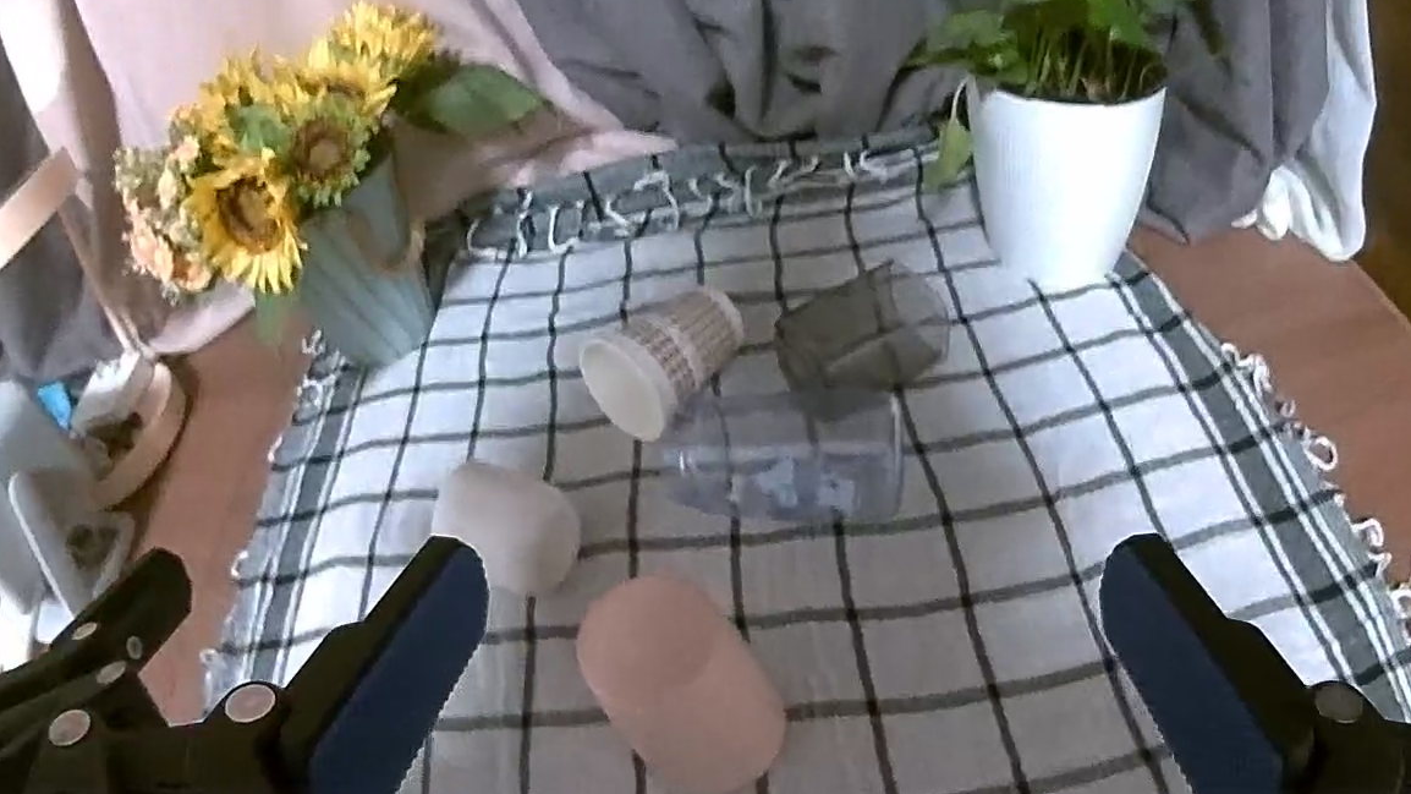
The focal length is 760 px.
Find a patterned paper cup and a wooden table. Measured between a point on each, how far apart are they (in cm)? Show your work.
Patterned paper cup: pixel (659, 354), depth ≈ 44.9 cm
Wooden table: pixel (1382, 328), depth ≈ 45.4 cm
Gap in the image plane ≈ 53.7 cm
Depth gap = 45.4 − 44.9 = 0.5 cm
Straight-line distance = √(gap in the image plane² + depth gap²) = √(53.7² + 0.5²) = 53.7 cm
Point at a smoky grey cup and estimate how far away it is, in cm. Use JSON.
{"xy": [867, 328], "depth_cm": 45.4}
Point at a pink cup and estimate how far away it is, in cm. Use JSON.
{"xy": [680, 693], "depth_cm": 25.3}
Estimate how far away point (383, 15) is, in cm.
49.8
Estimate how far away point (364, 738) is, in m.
0.068
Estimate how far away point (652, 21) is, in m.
0.552
